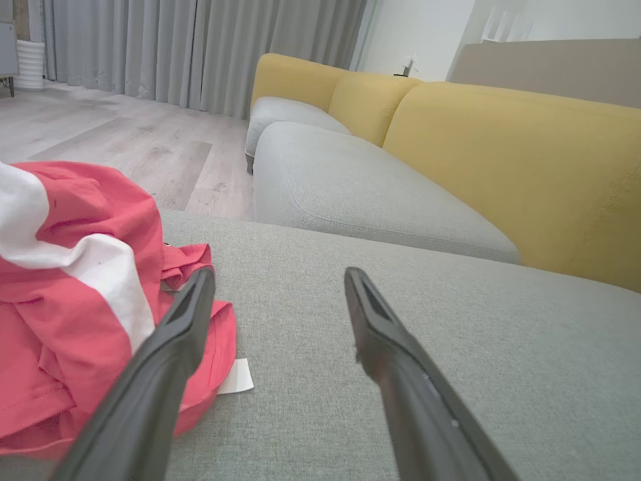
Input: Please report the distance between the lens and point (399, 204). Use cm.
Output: 76.4
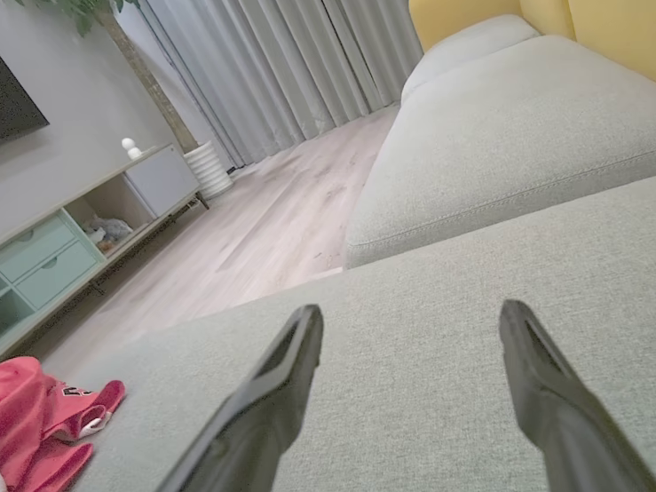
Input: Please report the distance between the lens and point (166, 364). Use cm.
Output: 52.3
